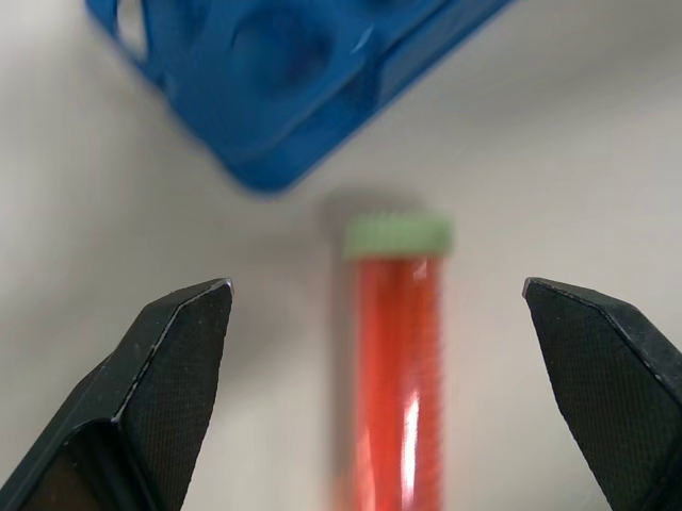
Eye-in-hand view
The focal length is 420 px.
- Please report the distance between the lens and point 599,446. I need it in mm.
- 73 mm
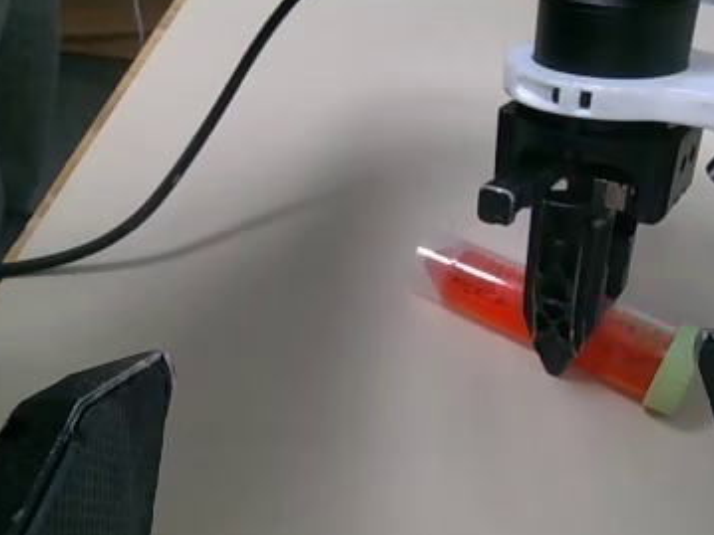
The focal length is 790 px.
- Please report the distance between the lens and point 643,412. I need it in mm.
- 280 mm
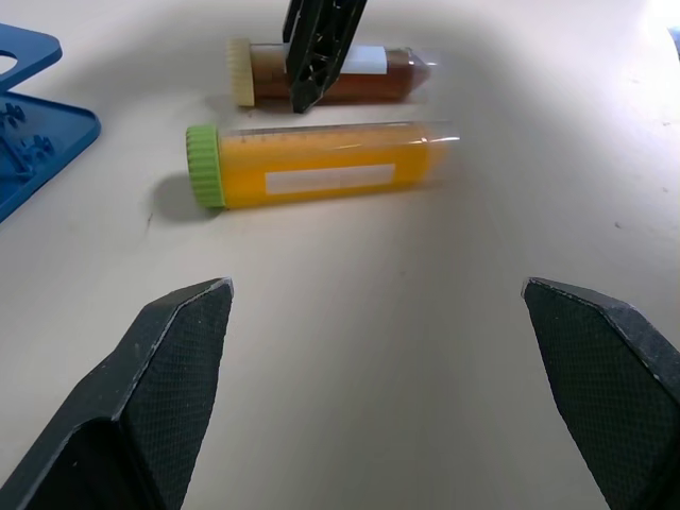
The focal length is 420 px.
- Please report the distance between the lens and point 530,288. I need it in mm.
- 98 mm
